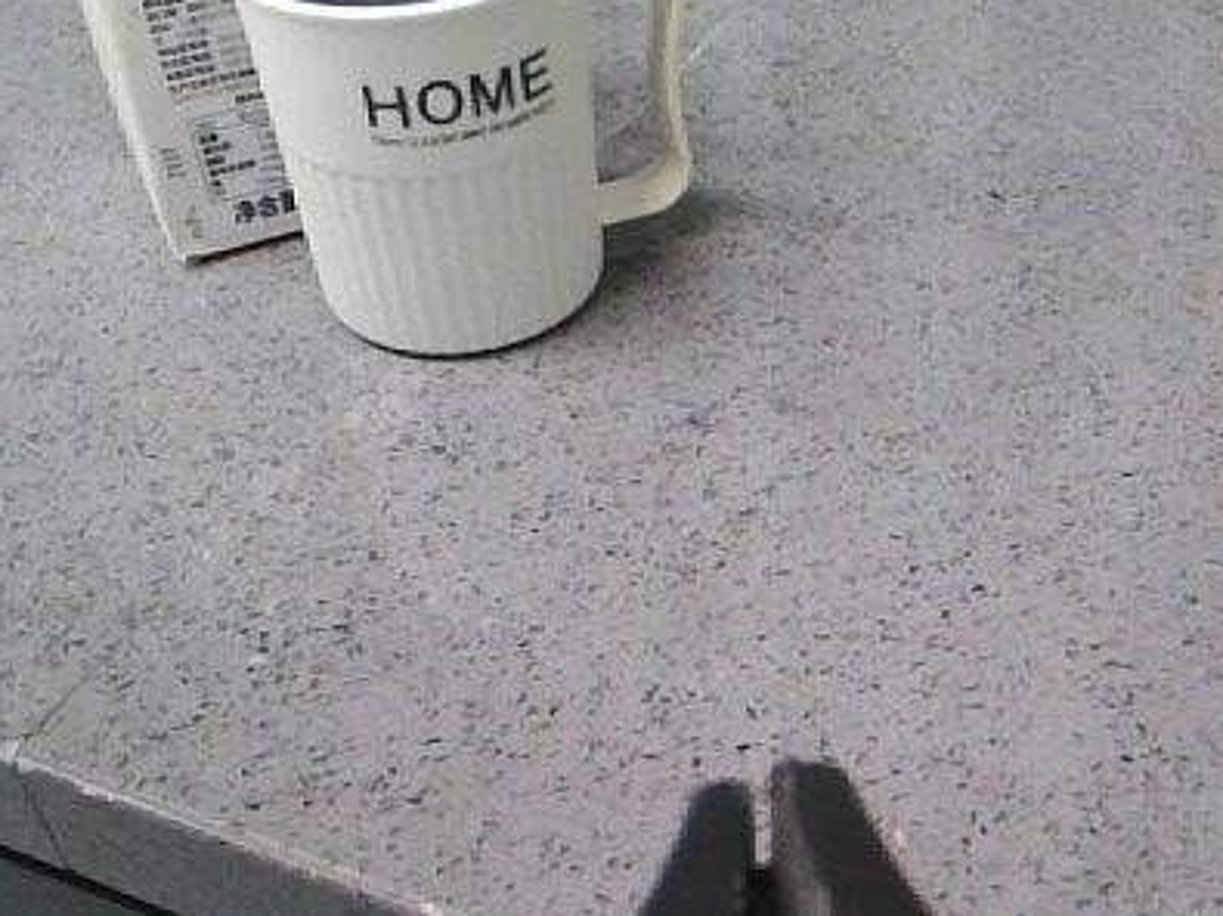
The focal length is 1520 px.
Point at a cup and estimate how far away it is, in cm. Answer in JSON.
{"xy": [416, 17], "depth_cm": 33.0}
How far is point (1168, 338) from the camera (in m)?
0.398
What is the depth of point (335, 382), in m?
0.389
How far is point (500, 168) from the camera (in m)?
0.361
